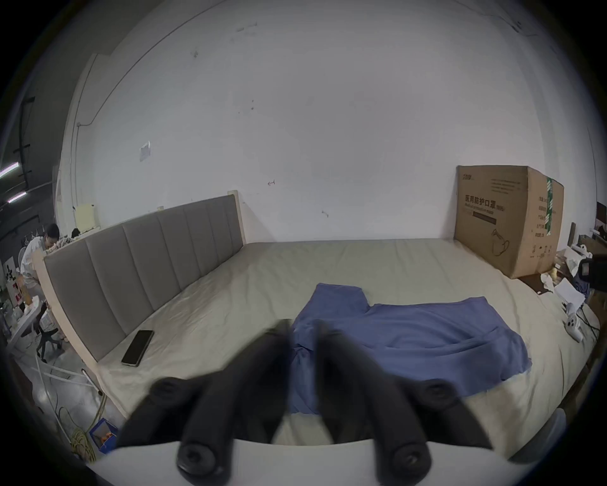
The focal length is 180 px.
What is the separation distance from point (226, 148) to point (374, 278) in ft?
4.02

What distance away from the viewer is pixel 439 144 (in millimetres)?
814

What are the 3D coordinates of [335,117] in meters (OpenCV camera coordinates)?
(0.193, -0.763, 0.903)

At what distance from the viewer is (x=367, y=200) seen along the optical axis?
1.04 metres

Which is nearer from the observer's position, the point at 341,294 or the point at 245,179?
the point at 341,294

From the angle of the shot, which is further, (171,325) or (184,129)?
(184,129)

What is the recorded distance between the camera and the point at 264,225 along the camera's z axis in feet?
4.02

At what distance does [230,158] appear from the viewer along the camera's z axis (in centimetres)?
109.9

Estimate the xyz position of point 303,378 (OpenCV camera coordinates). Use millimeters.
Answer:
(-2, 269, 294)

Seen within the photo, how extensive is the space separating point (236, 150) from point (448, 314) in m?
1.40

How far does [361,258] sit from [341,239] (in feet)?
1.12

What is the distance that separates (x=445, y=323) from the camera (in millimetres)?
361

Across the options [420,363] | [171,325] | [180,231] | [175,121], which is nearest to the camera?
[420,363]

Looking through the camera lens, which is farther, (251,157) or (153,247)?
(251,157)

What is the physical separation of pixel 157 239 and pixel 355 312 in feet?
2.45

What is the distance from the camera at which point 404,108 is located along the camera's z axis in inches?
31.03

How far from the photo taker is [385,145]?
907 millimetres

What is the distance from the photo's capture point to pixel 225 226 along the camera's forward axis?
40.07 inches

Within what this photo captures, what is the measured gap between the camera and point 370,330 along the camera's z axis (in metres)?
0.40

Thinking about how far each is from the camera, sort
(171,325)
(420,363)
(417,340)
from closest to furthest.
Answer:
(420,363), (417,340), (171,325)

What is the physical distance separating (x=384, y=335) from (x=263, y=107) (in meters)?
1.34

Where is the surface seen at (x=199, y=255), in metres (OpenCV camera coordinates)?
(-0.513, 0.055, 0.784)

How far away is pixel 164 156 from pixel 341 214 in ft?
5.27
